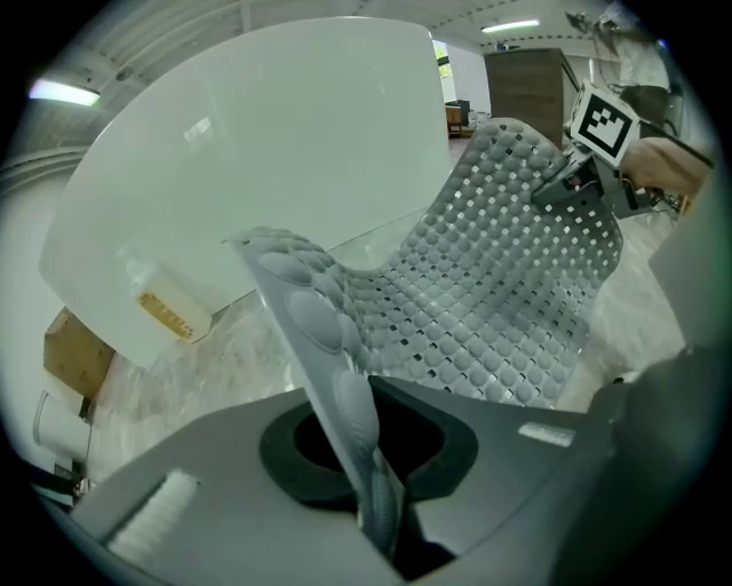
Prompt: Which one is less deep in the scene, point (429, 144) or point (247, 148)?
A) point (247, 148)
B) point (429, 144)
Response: A

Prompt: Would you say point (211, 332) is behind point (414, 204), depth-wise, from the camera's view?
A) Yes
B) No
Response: B

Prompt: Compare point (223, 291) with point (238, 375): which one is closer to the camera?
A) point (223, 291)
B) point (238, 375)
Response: B

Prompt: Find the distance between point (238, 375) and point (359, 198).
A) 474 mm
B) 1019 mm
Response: A

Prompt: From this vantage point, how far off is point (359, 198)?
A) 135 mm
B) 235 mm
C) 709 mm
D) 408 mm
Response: D

